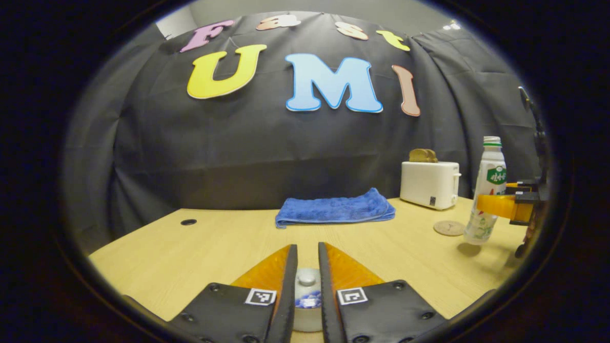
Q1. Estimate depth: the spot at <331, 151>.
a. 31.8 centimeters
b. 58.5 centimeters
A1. b.

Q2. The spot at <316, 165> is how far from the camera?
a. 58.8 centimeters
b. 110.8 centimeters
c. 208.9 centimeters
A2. a.

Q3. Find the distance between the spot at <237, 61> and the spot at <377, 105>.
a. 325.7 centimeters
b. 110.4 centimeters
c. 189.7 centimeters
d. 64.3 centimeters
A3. d.

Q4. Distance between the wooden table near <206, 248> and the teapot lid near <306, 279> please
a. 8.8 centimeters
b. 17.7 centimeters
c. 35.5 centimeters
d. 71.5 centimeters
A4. c.

